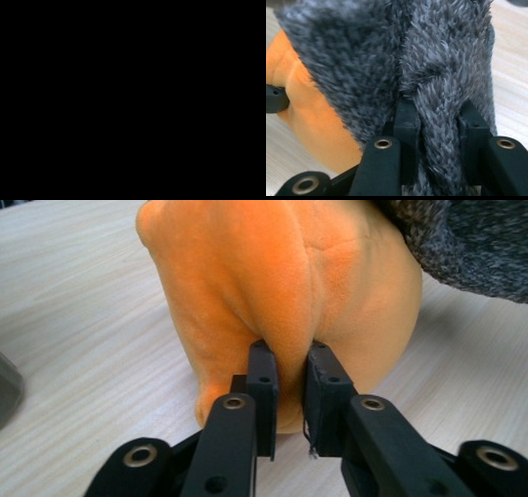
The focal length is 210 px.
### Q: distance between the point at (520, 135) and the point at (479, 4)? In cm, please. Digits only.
15.2

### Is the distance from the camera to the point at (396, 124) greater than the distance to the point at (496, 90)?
no

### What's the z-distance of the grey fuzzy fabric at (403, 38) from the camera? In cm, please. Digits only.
8.5

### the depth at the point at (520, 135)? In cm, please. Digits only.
18.8

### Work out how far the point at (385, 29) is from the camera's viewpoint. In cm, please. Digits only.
8.0

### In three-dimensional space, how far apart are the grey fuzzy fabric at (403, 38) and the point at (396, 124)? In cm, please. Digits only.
3.5

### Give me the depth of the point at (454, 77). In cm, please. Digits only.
7.9

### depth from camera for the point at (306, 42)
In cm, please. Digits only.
7.4

